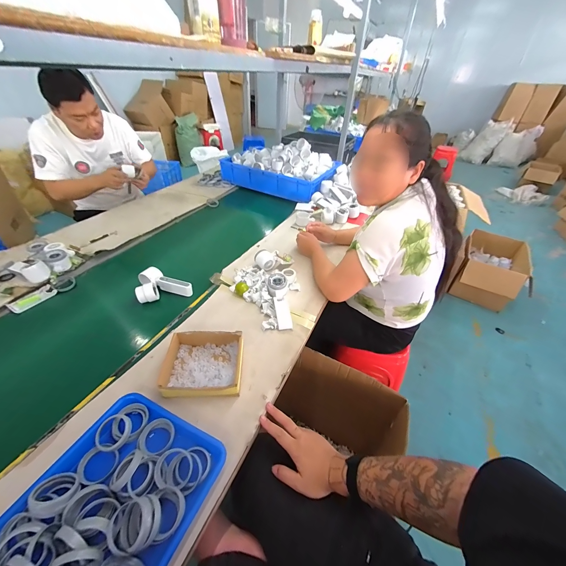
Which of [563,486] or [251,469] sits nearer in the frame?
[251,469]

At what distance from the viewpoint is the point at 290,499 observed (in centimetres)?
48.5

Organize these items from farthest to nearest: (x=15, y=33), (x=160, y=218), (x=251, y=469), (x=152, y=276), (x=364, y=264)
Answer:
(x=160, y=218) > (x=152, y=276) > (x=364, y=264) > (x=251, y=469) > (x=15, y=33)

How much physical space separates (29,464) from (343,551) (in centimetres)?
56.3

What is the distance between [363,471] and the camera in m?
0.42

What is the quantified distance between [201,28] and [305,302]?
758mm

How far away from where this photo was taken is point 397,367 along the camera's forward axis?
3.394 feet

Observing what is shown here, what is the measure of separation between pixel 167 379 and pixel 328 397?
84.7 cm

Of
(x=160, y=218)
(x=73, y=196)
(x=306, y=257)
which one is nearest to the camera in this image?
(x=306, y=257)

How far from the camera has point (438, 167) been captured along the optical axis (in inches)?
28.49

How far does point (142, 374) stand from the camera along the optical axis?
599 mm

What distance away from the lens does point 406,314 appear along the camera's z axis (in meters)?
0.81

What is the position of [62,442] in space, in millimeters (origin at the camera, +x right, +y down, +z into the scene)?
(-424, 306, 495)

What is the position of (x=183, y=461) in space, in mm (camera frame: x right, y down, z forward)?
(-179, 320, 462)

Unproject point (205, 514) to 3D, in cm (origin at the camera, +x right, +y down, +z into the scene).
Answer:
(-12.6, 37.6, 41.9)

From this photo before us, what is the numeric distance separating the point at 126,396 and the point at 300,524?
410mm

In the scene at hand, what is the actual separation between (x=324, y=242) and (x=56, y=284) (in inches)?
36.82

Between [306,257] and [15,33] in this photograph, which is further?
[306,257]

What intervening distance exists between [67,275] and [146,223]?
400 millimetres

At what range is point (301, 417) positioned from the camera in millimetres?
1282

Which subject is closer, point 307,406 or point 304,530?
point 304,530

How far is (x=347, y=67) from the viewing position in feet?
4.91

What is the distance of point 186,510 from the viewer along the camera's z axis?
402 millimetres
